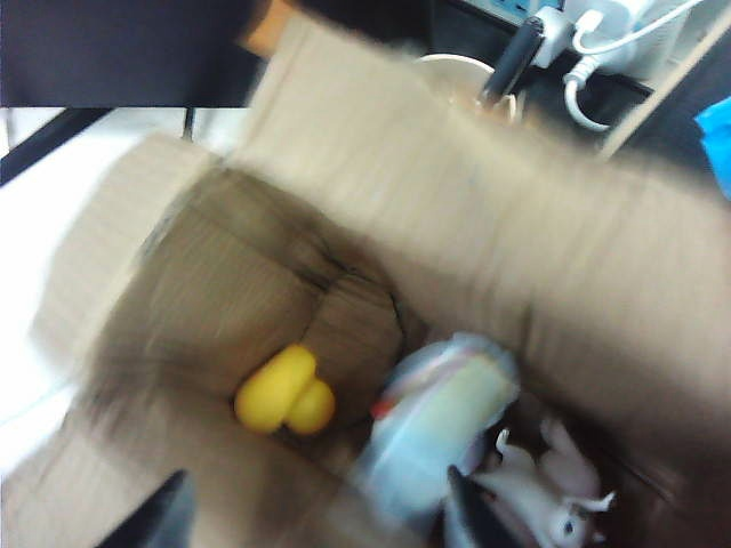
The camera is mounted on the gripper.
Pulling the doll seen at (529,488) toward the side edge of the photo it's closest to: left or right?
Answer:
right
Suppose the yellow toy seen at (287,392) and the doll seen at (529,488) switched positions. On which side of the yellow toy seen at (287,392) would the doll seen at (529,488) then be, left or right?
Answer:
left
